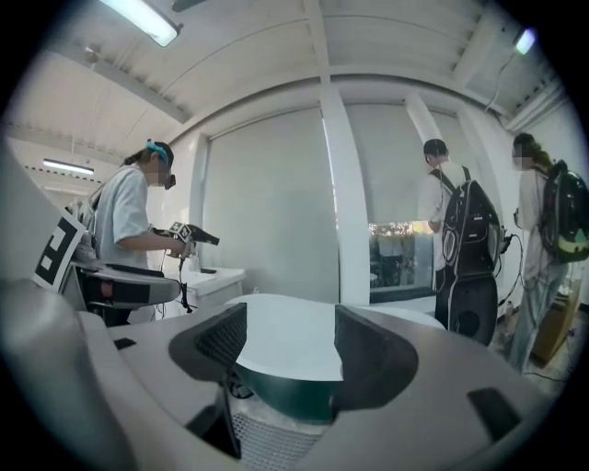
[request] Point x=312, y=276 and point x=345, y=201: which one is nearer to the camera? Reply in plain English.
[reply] Point x=345, y=201, I think.
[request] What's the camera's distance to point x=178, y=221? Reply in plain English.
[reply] The depth is 138.4 centimeters.
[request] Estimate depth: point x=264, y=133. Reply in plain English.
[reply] Approximately 133.8 centimeters.
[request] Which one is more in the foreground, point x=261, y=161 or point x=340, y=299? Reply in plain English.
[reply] Point x=340, y=299, I think.
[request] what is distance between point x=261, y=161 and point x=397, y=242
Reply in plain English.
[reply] It's about 159.0 centimeters.
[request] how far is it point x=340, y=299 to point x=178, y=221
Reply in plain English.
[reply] They're about 196.8 centimeters apart.
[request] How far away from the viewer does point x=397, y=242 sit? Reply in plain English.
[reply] 116.8 centimeters or so.
